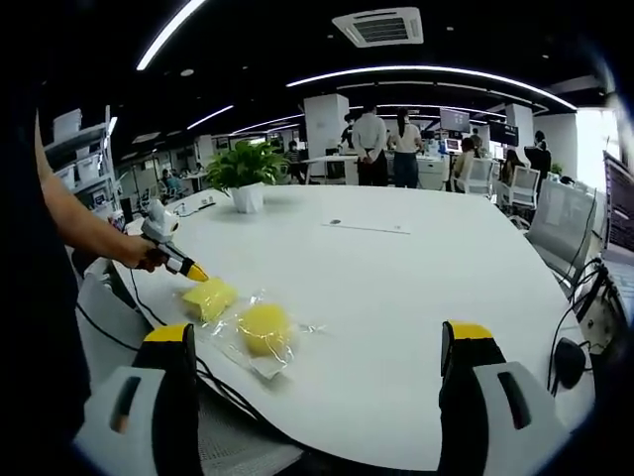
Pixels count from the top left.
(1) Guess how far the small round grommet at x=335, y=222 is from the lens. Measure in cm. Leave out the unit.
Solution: 70.1
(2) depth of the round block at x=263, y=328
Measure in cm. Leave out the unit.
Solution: 26.5
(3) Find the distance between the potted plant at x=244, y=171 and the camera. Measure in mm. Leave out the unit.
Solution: 802
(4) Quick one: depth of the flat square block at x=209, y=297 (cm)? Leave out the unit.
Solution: 33.2
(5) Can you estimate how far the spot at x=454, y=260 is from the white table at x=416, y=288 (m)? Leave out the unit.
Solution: 0.152
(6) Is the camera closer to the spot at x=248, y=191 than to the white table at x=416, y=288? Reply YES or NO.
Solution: NO.
